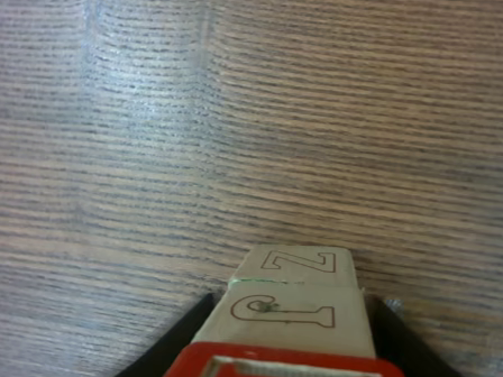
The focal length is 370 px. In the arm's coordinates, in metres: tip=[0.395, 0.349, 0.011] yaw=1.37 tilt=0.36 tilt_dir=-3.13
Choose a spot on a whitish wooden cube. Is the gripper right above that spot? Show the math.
Whitish wooden cube: pixel (302, 318)
Spot straight below the gripper: (298, 280)
Gap right in the image ≈ 0.004 m
Gap up in the image ≈ 0.009 m, ignoring height (the point only appears below the landing spot because of the viewpoint)
Image right, in the arm's axes = (cos(yaw), sin(yaw)) = (cos(1.37), sin(1.37)) = (0.199, 0.980)
Image up, in the arm's axes = (-sin(yaw), cos(yaw)) = (-0.980, 0.199)
Move = gap right × image right + gap up × image up = 0.004 × (0.199, 0.980) + 0.009 × (-0.980, 0.199) = (-0.008, 0.006) m
New position = tip + move = (0.395, 0.349) + (-0.008, 0.006) = (0.387, 0.355) m
Length of the move = √((-0.008)² + 0.006²) = 0.010 m
Lined up (within 0.02 m)? 0.010 < 0.02, so yes
